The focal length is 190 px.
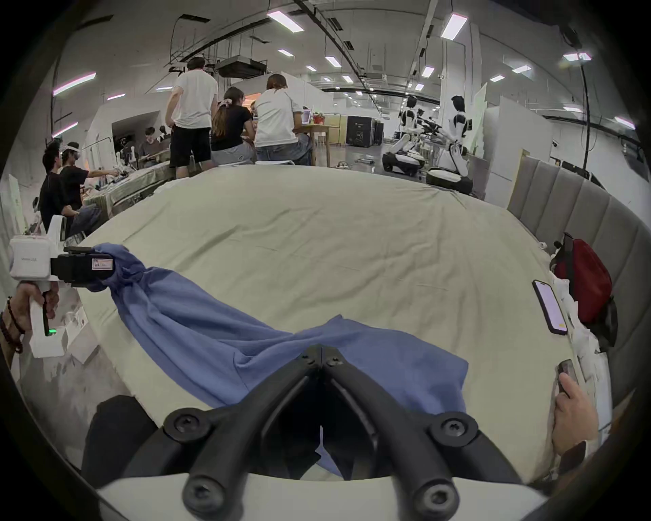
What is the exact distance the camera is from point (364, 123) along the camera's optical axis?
5.98m

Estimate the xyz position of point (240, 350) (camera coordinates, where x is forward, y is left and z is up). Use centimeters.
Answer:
(16.4, 8.2, -8.7)

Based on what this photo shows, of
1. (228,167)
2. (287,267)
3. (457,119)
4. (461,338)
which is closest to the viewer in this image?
(461,338)

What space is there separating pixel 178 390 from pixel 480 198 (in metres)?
3.47

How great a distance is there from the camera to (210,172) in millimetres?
1070

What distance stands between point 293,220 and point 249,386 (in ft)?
1.27

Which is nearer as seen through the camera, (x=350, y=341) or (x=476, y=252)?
(x=350, y=341)

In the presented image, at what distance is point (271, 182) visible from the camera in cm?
75.0

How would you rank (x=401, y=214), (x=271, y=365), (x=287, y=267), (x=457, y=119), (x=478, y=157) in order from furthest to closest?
(x=478, y=157) > (x=457, y=119) > (x=401, y=214) > (x=287, y=267) > (x=271, y=365)

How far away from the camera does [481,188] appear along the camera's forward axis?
2.20m

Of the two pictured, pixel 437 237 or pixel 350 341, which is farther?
pixel 437 237

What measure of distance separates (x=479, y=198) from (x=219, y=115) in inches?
137.59

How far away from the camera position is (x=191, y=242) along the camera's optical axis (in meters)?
0.38

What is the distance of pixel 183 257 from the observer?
0.33 m

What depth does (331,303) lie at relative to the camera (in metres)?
0.27

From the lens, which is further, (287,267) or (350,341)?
(287,267)

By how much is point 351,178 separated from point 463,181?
2.30 metres

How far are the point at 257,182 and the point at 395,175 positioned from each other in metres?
2.98

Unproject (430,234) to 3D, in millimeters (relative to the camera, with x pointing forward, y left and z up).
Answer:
(443, -267, 68)

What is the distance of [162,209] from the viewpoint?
0.56 meters

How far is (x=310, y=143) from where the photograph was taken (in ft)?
5.20

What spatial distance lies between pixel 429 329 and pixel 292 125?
1576 millimetres

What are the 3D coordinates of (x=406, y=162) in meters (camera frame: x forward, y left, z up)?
(2.967, -1.433, 1.753)
